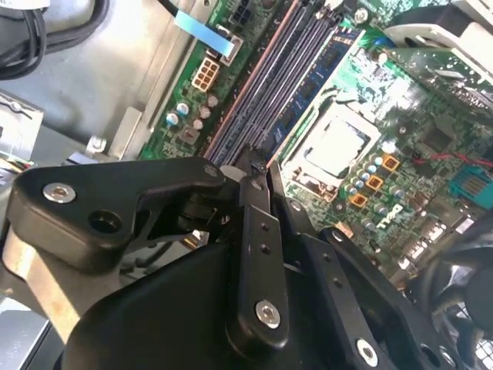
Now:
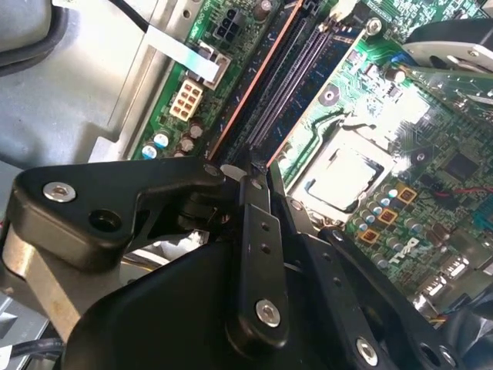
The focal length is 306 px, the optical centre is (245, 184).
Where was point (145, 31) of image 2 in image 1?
[173, 14]
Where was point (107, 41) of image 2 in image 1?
[139, 25]
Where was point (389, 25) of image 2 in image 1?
[374, 15]
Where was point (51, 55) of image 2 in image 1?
[92, 36]
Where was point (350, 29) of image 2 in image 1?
[341, 17]
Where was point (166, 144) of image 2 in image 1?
[186, 113]
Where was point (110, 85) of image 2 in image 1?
[140, 62]
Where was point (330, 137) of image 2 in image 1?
[324, 110]
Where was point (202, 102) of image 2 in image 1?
[218, 78]
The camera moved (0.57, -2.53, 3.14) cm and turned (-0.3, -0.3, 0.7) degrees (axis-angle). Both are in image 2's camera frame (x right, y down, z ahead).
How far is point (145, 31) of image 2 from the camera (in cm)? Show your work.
In image 1: (173, 14)
Lens distortion: small
Without the rotation = (173, 14) rotated by (0.3, 0.3, -0.7) degrees = (172, 13)
Disparity in x = 172 - 145 = 27 px
Pixels from centre = 172 - 245 = -73 px
Depth = (focal length * move right - pixels from centre * move ahead) / disparity = (306 * 0.57 - (-73) * 3.14) / 27 = (174.42 - (-229.22)) / 27 = 403.64 / 27 = 14.9 cm
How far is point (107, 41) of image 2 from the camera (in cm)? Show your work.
In image 1: (139, 25)
Lens distortion: small
Without the rotation = (139, 25) rotated by (0.3, 0.3, -0.7) degrees = (139, 25)
Disparity in x = 139 - 107 = 32 px
Pixels from centre = 139 - 245 = -106 px
Depth = (focal length * move right - pixels from centre * move ahead) / disparity = (306 * 0.57 - (-106) * 3.14) / 32 = (174.42 - (-332.84)) / 32 = 507.26 / 32 = 15.9 cm
